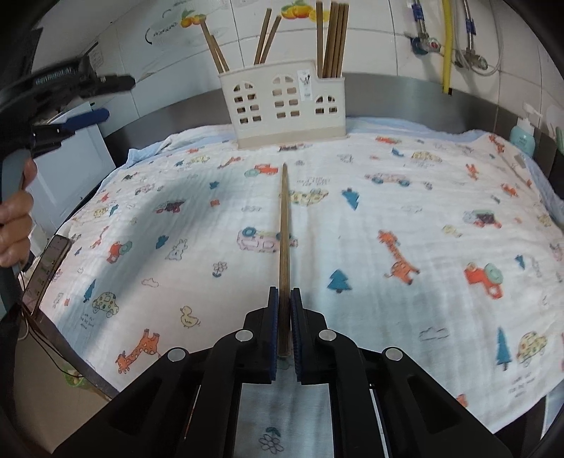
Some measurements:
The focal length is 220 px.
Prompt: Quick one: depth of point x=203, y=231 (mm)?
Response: Somewhere near 208 mm.

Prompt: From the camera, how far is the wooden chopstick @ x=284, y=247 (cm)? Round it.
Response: The depth is 16 cm.

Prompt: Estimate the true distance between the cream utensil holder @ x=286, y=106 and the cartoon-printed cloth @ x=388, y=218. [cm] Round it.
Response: Straight line: 24 cm.

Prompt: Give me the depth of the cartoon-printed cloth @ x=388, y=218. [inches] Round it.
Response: It's roughly 7 in from the lens.

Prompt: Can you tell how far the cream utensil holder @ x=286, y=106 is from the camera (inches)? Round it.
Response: The depth is 11 in.

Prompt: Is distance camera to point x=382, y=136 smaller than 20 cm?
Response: No

